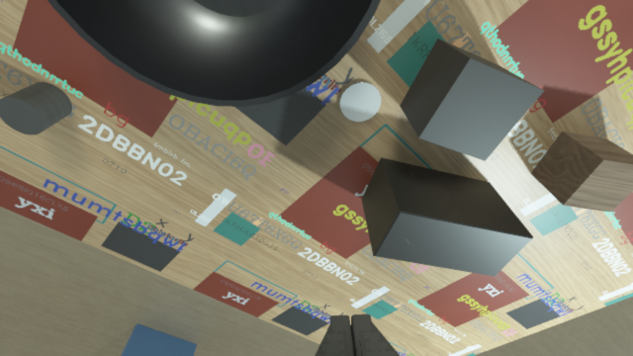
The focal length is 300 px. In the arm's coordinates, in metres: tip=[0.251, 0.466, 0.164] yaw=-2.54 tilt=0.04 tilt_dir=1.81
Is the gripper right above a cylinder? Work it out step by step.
Cylinder: pixel (35, 108)
Going straight down, the gripper lands at: (332, 157)
Gap right in the picture ≈ -0.158 m
Gap up in the picture ≈ 0.053 m
Picture right, in the arm's axes = (cos(yaw), sin(yaw)) = (cos(-2.54), sin(-2.54)) = (-0.824, -0.566)
Picture up, in the arm's axes = (-sin(yaw), cos(yaw)) = (0.566, -0.824)
Move = gap right · picture right + gap up · picture up = -0.158 · (-0.824, -0.566) + 0.053 · (0.566, -0.824) = (0.160, 0.046) m
Target = tip + move = (0.251, 0.466) + (0.160, 0.046) = (0.411, 0.512) m
Length of the move = √(0.160² + 0.046²) = 0.166 m
Lined up (within 0.02 m)? 0.166 ≥ 0.02, so no
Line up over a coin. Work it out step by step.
Coin: pixel (360, 101)
Going straight down, the gripper lands at: (332, 157)
Gap right in the picture ≈ 0.017 m
Gap up in the picture ≈ 0.041 m
Picture right, in the arm's axes = (cos(yaw), sin(yaw)) = (cos(-2.54), sin(-2.54)) = (-0.824, -0.566)
Picture up, in the arm's axes = (-sin(yaw), cos(yaw)) = (0.566, -0.824)
Move = gap right · picture right + gap up · picture up = 0.017 · (-0.824, -0.566) + 0.041 · (0.566, -0.824) = (0.009, -0.043) m
Target = tip + move = (0.251, 0.466) + (0.009, -0.043) = (0.260, 0.423) m
Length of the move = √(0.009² + (-0.043)²) = 0.044 m
Lined up to begin with (within 0.02 m)? 0.044 ≥ 0.02, so no
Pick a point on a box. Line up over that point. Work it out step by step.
Box: pixel (440, 220)
Going straight down, the gripper lands at: (332, 157)
Gap right in the picture ≈ 0.056 m
Gap up in the picture ≈ -0.008 m
Picture right, in the arm's axes = (cos(yaw), sin(yaw)) = (cos(-2.54), sin(-2.54)) = (-0.824, -0.566)
Picture up, in the arm's axes = (-sin(yaw), cos(yaw)) = (0.566, -0.824)
Move = gap right · picture right + gap up · picture up = 0.056 · (-0.824, -0.566) + (-0.008) · (0.566, -0.824) = (-0.051, -0.025) m
Target = tip + move = (0.251, 0.466) + (-0.051, -0.025) = (0.200, 0.441) m
Length of the move = √((-0.051)² + (-0.025)²) = 0.057 m
Lined up to begin with (within 0.02 m)? 0.057 ≥ 0.02, so no
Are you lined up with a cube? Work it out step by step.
Cube: pixel (466, 101)
Going straight down, the gripper lands at: (332, 157)
Gap right in the picture ≈ 0.060 m
Gap up in the picture ≈ 0.054 m
Picture right, in the arm's axes = (cos(yaw), sin(yaw)) = (cos(-2.54), sin(-2.54)) = (-0.824, -0.566)
Picture up, in the arm's axes = (-sin(yaw), cos(yaw)) = (0.566, -0.824)
Move = gap right · picture right + gap up · picture up = 0.060 · (-0.824, -0.566) + 0.054 · (0.566, -0.824) = (-0.019, -0.078) m
Target = tip + move = (0.251, 0.466) + (-0.019, -0.078) = (0.232, 0.388) m
Length of the move = √((-0.019)² + (-0.078)²) = 0.080 m
Lined up (within 0.02 m)? 0.080 ≥ 0.02, so no
